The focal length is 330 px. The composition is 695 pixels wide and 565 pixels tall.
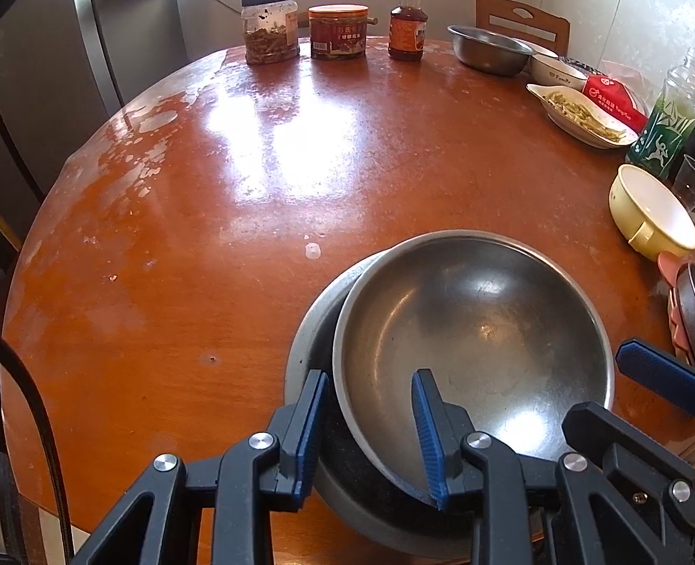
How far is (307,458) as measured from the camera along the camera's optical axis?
0.249 feet

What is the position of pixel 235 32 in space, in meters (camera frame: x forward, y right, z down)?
(0.977, -0.479, -1.020)

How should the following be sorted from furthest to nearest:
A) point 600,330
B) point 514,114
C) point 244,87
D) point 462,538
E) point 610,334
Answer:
point 244,87 > point 514,114 > point 610,334 > point 600,330 > point 462,538

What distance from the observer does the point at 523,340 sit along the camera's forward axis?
127 millimetres

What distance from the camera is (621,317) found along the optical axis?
0.180m

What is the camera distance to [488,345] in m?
0.131

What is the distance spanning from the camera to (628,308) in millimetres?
184

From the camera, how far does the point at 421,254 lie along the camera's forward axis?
0.134m

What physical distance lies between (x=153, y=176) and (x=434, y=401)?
0.326 meters

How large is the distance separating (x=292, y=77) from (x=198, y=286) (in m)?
0.367

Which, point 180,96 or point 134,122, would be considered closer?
point 134,122

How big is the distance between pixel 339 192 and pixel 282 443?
206mm

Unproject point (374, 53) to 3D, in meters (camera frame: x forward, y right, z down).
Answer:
(0.477, 0.040, -0.413)

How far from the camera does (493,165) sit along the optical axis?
0.902 feet

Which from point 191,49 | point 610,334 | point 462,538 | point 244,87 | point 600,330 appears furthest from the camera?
point 191,49

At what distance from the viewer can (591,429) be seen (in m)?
0.070

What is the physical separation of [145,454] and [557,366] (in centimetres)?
21.7

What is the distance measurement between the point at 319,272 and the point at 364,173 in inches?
4.21

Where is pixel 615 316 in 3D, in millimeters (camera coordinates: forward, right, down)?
(181, 200, 24)

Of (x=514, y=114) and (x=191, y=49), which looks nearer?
(x=514, y=114)

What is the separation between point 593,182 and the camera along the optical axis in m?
0.273

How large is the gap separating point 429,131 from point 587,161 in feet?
0.687

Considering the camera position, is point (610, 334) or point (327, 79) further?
point (327, 79)
